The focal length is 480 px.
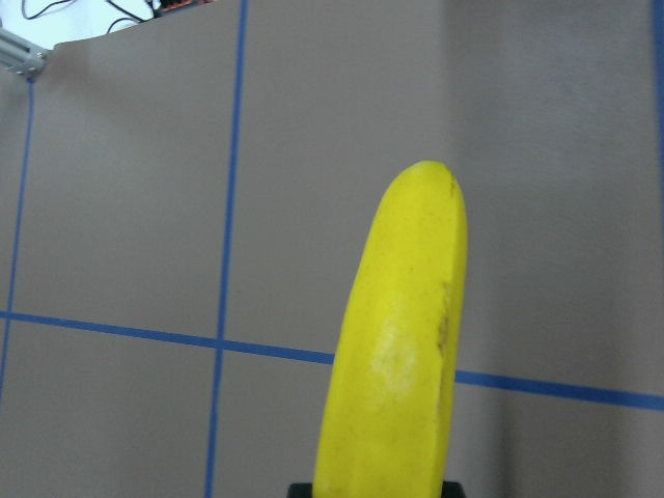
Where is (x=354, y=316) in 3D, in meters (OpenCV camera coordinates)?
(0.007, 0.021, 0.146)

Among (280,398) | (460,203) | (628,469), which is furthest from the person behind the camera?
(280,398)

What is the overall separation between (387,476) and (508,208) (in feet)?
1.050

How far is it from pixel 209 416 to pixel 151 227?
236 millimetres

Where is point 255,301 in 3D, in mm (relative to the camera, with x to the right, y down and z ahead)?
(-80, 57, 502)

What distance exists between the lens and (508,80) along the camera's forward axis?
1.340 ft

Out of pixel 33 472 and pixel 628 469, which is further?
pixel 33 472

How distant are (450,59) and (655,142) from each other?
0.592ft

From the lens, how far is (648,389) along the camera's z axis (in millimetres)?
337

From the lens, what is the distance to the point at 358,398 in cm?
12.8

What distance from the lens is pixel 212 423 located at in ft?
1.667

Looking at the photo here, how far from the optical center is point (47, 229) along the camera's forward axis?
2.243 feet

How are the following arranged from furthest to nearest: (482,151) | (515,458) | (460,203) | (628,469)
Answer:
1. (482,151)
2. (515,458)
3. (628,469)
4. (460,203)

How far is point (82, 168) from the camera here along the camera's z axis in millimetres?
663

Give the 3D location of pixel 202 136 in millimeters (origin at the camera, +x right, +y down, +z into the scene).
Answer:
(-153, -131, 564)

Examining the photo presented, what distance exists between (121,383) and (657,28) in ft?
2.096

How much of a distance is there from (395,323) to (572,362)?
0.286m

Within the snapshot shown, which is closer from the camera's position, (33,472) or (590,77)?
(590,77)

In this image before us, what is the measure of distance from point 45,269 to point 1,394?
0.643ft

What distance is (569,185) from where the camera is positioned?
377 millimetres

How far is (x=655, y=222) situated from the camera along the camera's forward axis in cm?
34.8

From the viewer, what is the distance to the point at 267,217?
1.667 feet
